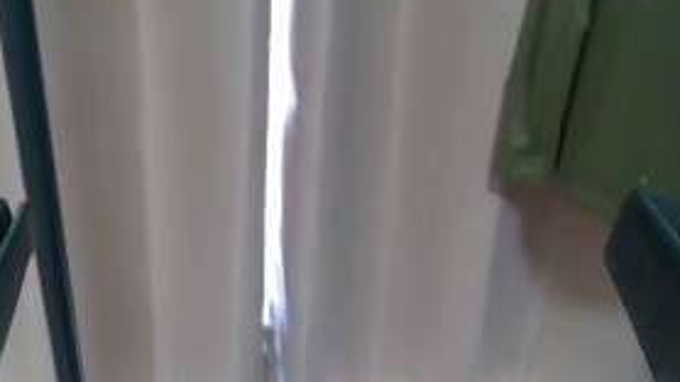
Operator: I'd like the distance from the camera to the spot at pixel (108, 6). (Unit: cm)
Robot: 67.7 centimeters.
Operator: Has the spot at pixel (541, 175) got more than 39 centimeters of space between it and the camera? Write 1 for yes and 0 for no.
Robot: 1
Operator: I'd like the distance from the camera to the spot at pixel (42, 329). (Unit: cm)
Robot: 81.3 centimeters.
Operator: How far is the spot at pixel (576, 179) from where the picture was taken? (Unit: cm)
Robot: 76.1 centimeters.
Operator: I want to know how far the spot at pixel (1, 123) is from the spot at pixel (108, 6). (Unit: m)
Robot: 0.145 meters.
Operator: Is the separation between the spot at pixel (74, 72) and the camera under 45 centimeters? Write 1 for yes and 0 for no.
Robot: 0
